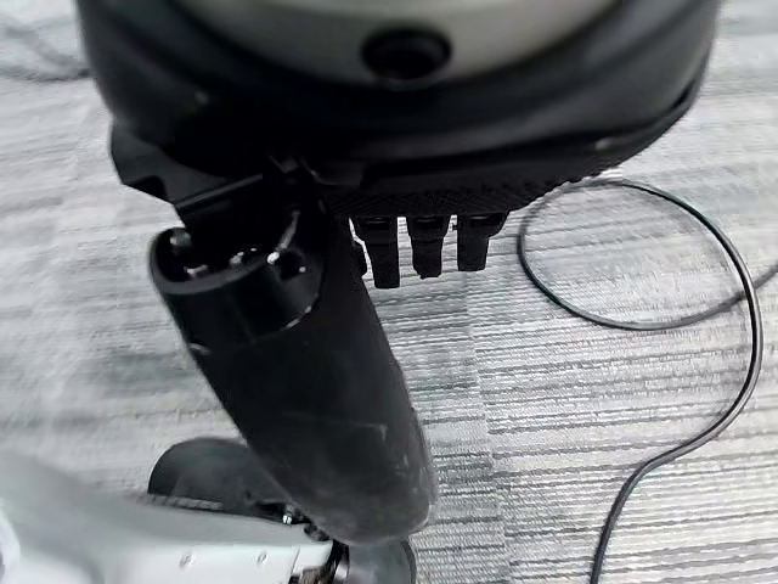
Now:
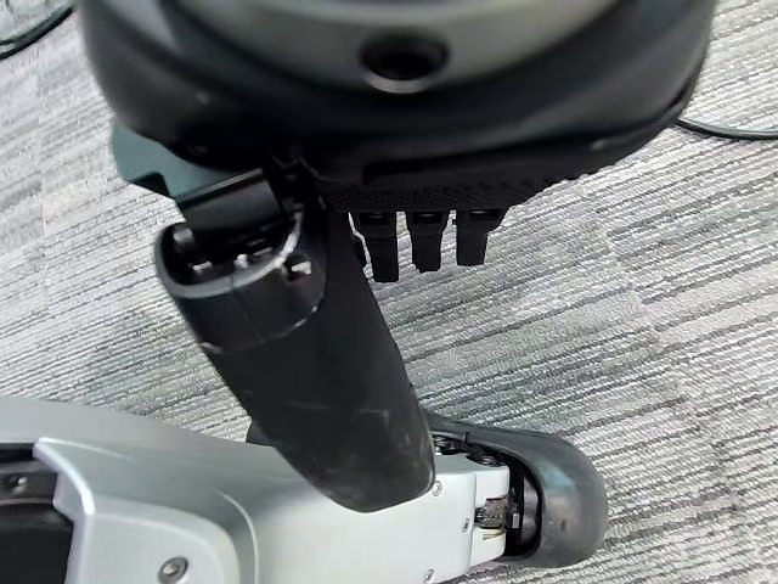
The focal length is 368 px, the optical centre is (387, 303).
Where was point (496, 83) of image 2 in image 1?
on the gripper
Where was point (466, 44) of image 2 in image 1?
on the gripper
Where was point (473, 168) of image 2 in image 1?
on the gripper
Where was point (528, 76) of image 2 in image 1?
on the gripper
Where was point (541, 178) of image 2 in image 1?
on the gripper
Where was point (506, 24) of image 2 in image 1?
on the gripper
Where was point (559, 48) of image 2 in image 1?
on the gripper
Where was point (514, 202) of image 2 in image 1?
on the gripper
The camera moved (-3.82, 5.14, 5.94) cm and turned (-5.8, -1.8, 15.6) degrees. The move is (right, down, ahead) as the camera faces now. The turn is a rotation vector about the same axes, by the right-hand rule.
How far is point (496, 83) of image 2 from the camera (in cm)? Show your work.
Match in image 1: it moves with the camera, so can't triangulate
Depth ≈ 4.3 cm
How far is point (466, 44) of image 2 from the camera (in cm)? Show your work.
Match in image 1: it moves with the camera, so can't triangulate
Depth ≈ 4.0 cm
